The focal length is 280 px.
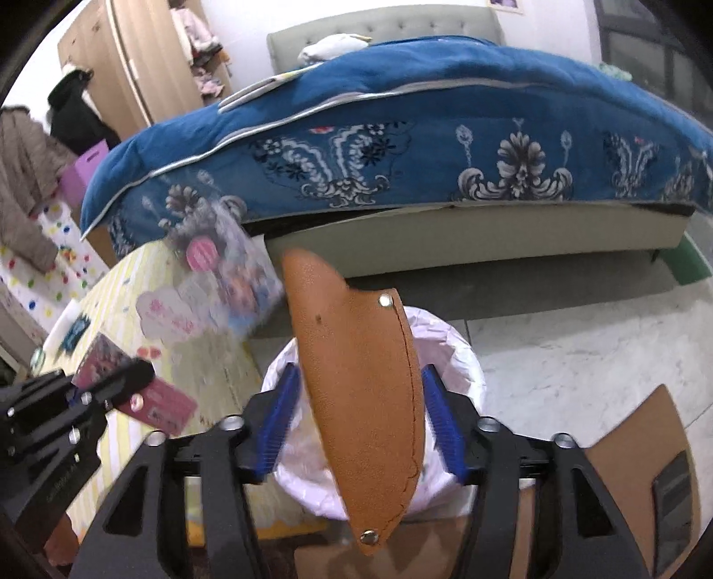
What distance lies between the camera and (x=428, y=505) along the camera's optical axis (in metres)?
0.214

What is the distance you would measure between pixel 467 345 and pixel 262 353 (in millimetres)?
571

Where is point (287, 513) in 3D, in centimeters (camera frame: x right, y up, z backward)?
(-9.0, -26.1, -25.8)

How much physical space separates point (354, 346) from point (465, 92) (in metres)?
0.371

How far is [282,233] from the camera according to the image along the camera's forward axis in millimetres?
515

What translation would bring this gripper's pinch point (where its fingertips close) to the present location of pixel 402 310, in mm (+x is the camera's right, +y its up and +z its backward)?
(19, 33, -2)

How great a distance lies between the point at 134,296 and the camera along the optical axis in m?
0.293

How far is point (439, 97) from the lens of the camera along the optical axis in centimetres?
28.4

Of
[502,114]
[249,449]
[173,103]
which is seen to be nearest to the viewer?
[249,449]

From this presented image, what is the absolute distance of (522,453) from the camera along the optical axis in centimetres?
6.4

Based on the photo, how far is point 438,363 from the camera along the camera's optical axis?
13.88 inches

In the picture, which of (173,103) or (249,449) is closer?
(249,449)

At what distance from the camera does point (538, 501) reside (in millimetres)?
51

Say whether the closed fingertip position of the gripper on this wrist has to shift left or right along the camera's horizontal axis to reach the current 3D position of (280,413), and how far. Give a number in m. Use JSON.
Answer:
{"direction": "left", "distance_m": 0.029}

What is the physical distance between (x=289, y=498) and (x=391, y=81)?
0.567 meters

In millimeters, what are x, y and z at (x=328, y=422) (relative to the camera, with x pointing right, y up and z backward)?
(-12, -47, -101)

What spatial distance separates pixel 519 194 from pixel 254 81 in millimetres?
2474

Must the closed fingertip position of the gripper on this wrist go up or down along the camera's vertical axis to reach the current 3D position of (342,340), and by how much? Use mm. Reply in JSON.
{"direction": "up", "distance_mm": 21}

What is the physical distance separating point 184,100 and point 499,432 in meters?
2.094

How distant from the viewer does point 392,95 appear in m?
0.285

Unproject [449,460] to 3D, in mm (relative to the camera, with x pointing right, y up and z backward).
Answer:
(27, -48, -70)

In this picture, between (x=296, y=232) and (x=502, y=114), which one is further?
(x=296, y=232)

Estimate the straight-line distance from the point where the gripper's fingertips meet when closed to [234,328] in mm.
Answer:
105

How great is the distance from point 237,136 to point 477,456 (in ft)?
1.439

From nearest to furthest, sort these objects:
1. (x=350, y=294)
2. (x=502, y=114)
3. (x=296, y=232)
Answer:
(x=350, y=294), (x=502, y=114), (x=296, y=232)

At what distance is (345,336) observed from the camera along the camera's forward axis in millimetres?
117

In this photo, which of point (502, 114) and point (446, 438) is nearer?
point (446, 438)
